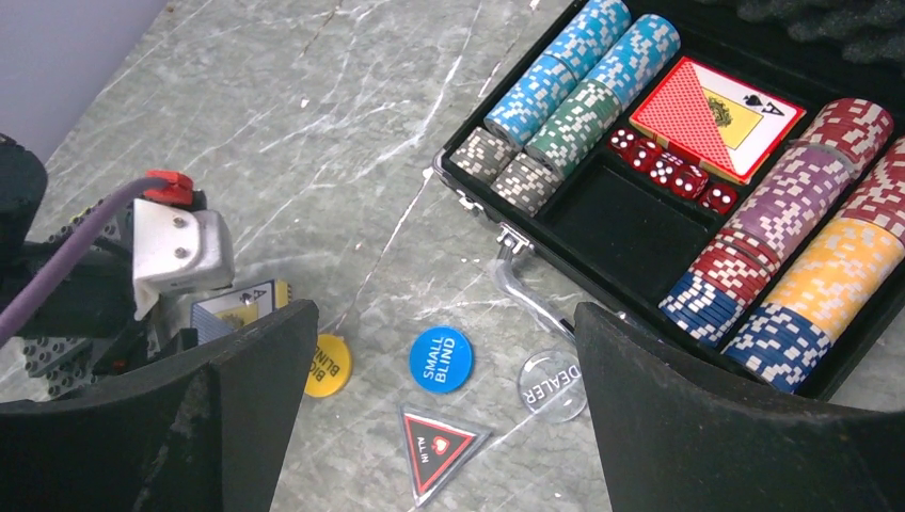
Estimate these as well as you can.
please estimate depth for the yellow button at (331, 365)
Measure in centimeters. Round it. Don't use digits.

Thirty-seven centimetres.

please estimate depth for the red die at (623, 138)
Measure in centimeters. Round it. Don't use digits.

Thirty-four centimetres.

please estimate depth for the tiny red dice at (689, 180)
Measure in centimeters. Round it. Don't use digits.

Thirty-one centimetres.

Exercise: find the lateral displacement from the fingertips to the yellow button at (331, 365). Measure in centimeters. Round it. Don't use digits.

Ten centimetres left.

What is the lateral distance, with direction, from the gripper tips to the red die at (623, 138)? Measure in centimeters. Round it. Don't use digits.

Twelve centimetres right.

Left of the end effector or right of it, where's the tiny red dice at (689, 180)?

Right.

